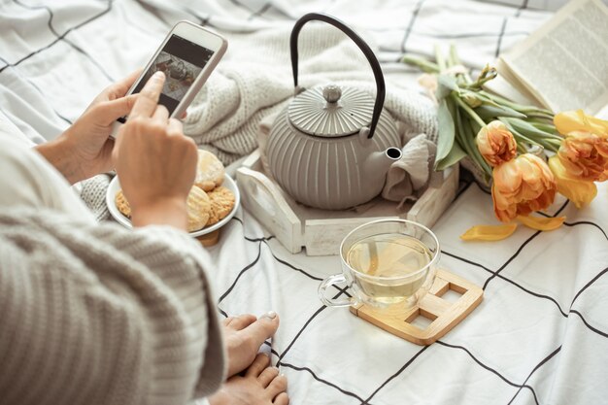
Query: Tell me how far into the scene the wooden coaster seen at [426, 310] sits, measured from the camera.
Result: 108.2 cm
Query: From this vantage point, how far off is the gray ceramic teapot?
Result: 113.5 cm
Query: Determine whether the wooden tray seen at [329, 221] is positioned farther from the camera than pixel [12, 199]. (Y/N)
Result: Y
Query: Could you estimate how far the white plate is from the camera?
Result: 116.2 cm
Query: Is pixel [339, 155] nearer than 300 cm to the camera or not? (Y/N)
Result: Y
Query: Need depth of pixel [21, 319] from the camera.
Result: 76.0 cm
Query: distance from camera to pixel [570, 27]?
Result: 130.1 cm
Query: Calculate the distance from the gray ceramic teapot seen at [333, 137] to the white plate seen at [200, 232].
Result: 18.0 cm
